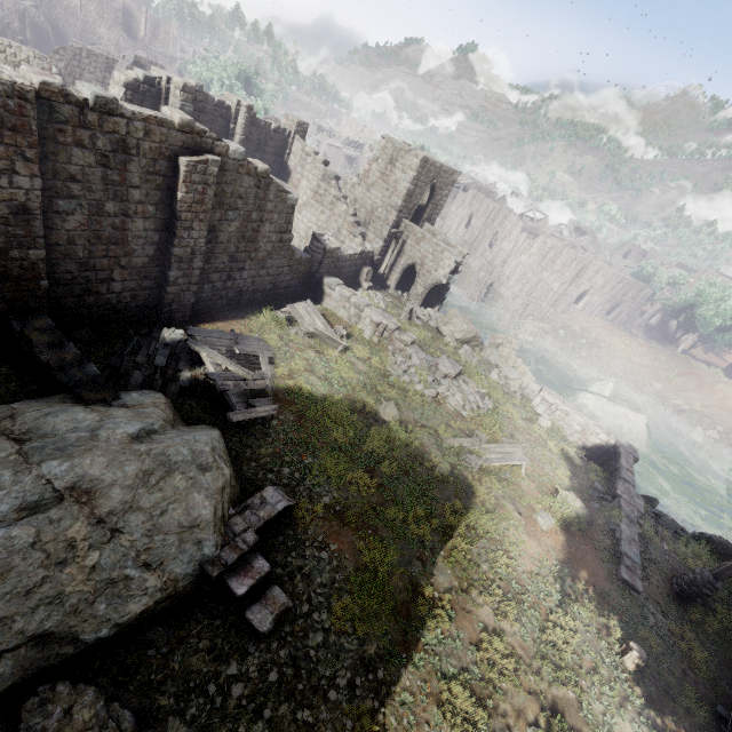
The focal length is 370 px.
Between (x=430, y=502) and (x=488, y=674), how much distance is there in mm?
4633

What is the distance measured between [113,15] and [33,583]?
9104cm

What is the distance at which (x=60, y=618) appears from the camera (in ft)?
20.4

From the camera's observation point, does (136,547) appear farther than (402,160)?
No

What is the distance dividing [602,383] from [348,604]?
3777 centimetres

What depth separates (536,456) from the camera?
17125mm

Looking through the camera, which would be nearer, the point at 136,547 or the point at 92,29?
the point at 136,547

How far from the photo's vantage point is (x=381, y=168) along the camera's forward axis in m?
28.4

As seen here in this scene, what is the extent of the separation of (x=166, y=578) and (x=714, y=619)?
1707 centimetres

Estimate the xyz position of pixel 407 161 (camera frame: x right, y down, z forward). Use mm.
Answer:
(3062, -14974, 26844)

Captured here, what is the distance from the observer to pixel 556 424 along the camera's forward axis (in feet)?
71.0

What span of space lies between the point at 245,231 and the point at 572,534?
1788cm

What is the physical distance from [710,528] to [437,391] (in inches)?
943

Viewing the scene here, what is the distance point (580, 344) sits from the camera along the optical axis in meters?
44.2

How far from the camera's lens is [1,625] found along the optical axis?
5863 mm

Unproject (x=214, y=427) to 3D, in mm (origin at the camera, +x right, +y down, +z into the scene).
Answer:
(-4868, 1966, 11758)

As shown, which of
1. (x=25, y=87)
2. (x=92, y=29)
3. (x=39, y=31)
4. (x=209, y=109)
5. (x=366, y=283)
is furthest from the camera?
(x=92, y=29)

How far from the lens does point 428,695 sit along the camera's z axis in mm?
7852

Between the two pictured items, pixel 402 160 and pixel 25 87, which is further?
pixel 402 160

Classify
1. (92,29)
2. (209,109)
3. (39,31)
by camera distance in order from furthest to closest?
(92,29), (39,31), (209,109)

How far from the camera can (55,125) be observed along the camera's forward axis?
361 inches

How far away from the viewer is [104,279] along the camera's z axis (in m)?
12.6

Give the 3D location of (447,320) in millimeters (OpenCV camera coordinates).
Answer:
(5677, -3136, 25406)
